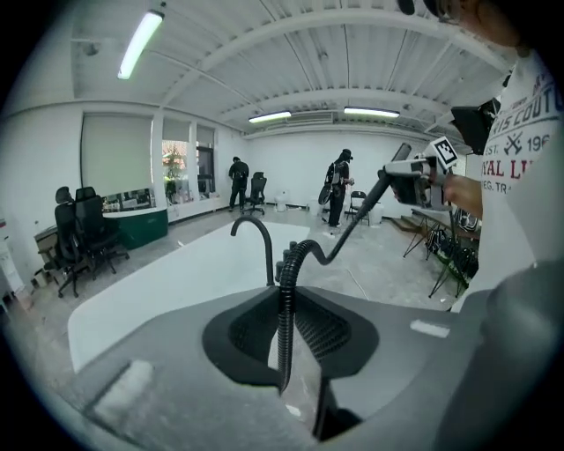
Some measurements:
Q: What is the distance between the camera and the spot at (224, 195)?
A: The spot at (224, 195) lies at roughly 402.5 centimeters from the camera.
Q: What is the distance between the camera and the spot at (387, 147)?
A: The spot at (387, 147) lies at roughly 285.2 centimeters from the camera.
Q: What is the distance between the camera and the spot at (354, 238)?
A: The spot at (354, 238) lies at roughly 228.1 centimeters from the camera.
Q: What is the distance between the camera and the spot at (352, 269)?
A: The spot at (352, 269) lies at roughly 145.8 centimeters from the camera.
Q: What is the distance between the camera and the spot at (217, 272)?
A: The spot at (217, 272) lies at roughly 96.9 centimeters from the camera.
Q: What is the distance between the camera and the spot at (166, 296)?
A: The spot at (166, 296) lies at roughly 58.4 centimeters from the camera.
